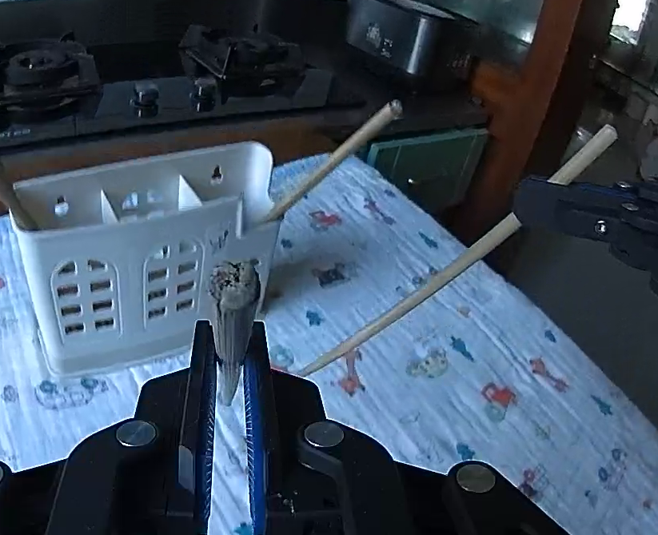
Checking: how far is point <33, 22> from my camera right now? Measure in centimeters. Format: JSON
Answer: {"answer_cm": 81.3}
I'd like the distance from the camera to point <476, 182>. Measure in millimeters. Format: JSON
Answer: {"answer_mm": 1250}
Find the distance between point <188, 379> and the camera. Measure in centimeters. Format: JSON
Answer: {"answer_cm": 9.7}
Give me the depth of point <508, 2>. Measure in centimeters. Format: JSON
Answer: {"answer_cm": 107.9}
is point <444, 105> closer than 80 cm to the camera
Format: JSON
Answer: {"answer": false}
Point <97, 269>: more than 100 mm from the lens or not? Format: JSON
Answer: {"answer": true}
